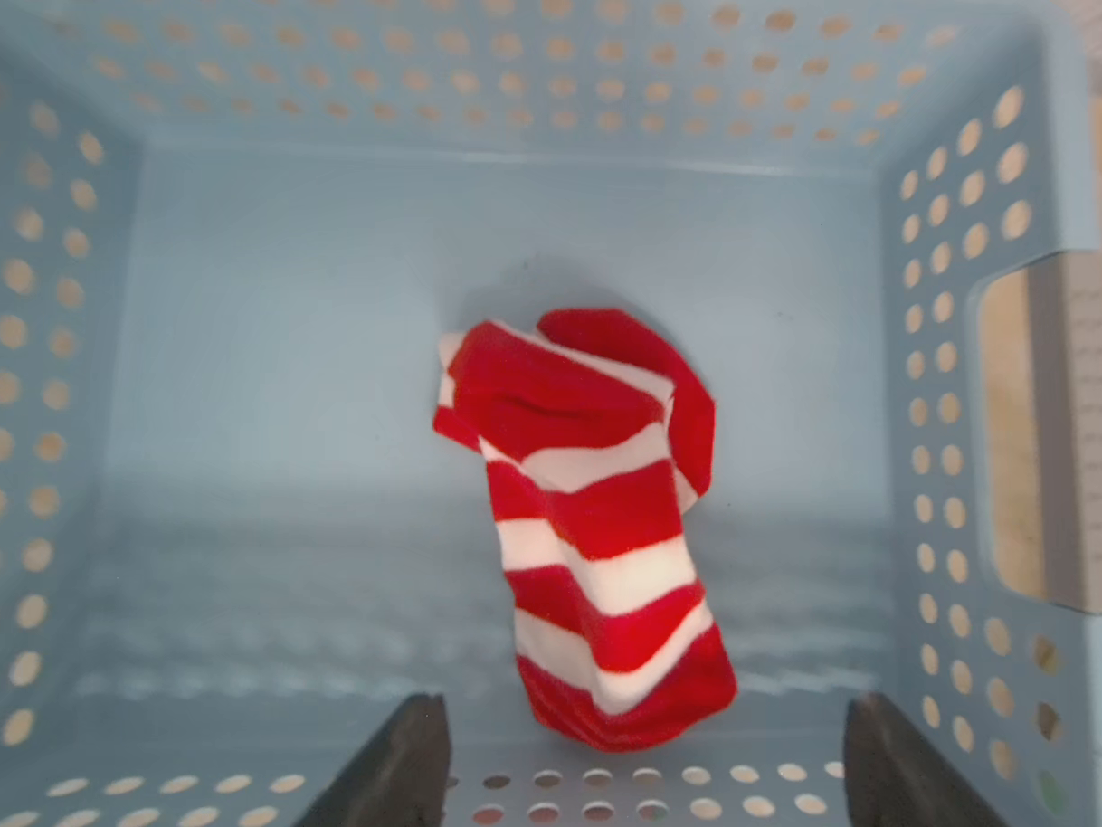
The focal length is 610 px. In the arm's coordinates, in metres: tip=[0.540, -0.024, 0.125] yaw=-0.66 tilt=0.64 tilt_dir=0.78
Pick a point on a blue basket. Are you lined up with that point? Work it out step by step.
Blue basket: pixel (490, 67)
Going straight down, the gripper lands at: (607, 625)
Offset right in the image ≈ -0.034 m
Offset up in the image ≈ 0.146 m
Image right, in the arm's axes = (cos(yaw), sin(yaw)) = (cos(-0.66), sin(-0.66)) = (0.790, -0.613)
Image up, in the arm's axes = (-sin(yaw), cos(yaw)) = (0.613, 0.790)
Move = offset right × image right + offset up × image up = -0.034 × (0.790, -0.613) + 0.146 × (0.613, 0.790) = (0.063, 0.136) m
Target = tip + move = (0.540, -0.024) + (0.063, 0.136) = (0.603, 0.112) m
Length of the move = √(0.063² + 0.136²) = 0.150 m
Lined up (within 0.02 m)? 0.150 ≥ 0.02, so no
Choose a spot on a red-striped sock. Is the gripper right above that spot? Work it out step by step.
Red-striped sock: pixel (585, 509)
Going straight down, the gripper lands at: (607, 625)
Offset right in the image ≈ -0.005 m
Offset up in the image ≈ 0.026 m
Image right, in the arm's axes = (cos(yaw), sin(yaw)) = (cos(-0.66), sin(-0.66)) = (0.790, -0.613)
Image up, in the arm's axes = (-sin(yaw), cos(yaw)) = (0.613, 0.790)
Move = offset right × image right + offset up × image up = -0.005 × (0.790, -0.613) + 0.026 × (0.613, 0.790) = (0.012, 0.024) m
Target = tip + move = (0.540, -0.024) + (0.012, 0.024) = (0.552, 0.000) m
Length of the move = √(0.012² + 0.024²) = 0.027 m
Lined up (within 0.02 m)? 0.027 ≥ 0.02, so no
